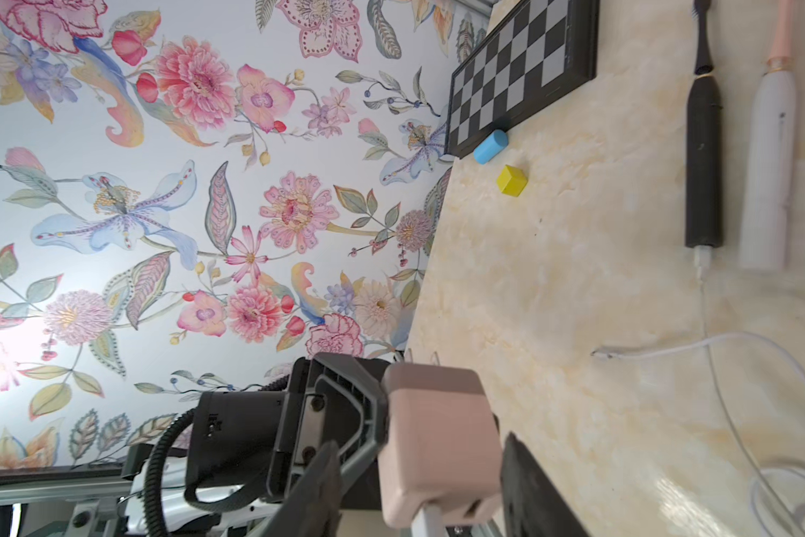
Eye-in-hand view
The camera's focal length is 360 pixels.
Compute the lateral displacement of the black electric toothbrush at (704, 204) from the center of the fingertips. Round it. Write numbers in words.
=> Right by twenty-two centimetres.
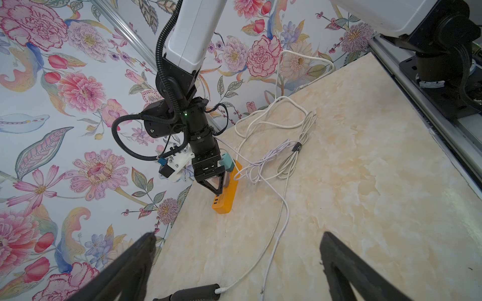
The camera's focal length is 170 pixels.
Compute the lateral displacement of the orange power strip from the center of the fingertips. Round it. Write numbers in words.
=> Left by five centimetres.
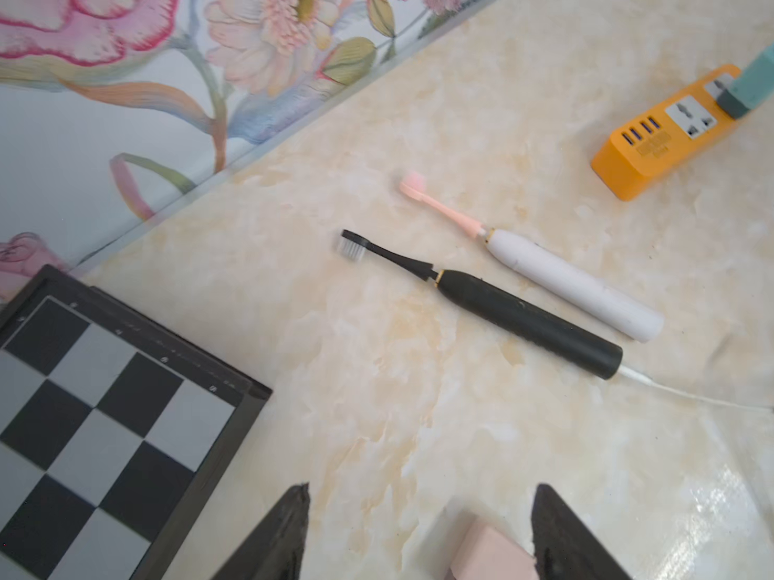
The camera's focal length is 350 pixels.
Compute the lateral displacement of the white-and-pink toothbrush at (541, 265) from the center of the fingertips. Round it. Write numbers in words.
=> Right by nine centimetres.
